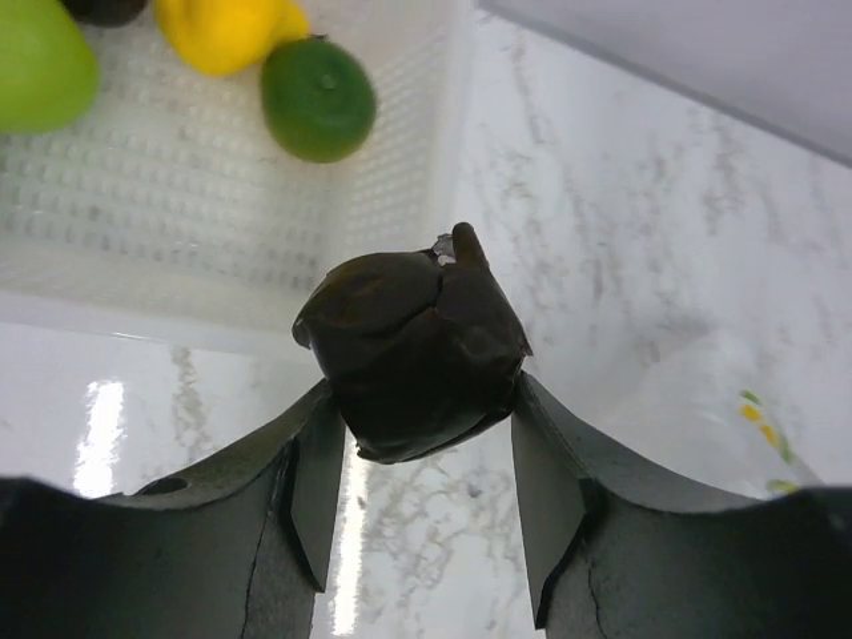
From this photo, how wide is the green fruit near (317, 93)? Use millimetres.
Maybe 69 mm.
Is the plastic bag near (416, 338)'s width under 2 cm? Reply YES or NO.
NO
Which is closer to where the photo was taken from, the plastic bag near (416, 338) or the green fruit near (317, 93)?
Looks like the plastic bag.
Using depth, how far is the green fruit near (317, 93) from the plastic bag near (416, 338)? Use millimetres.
That's roughly 241 mm.
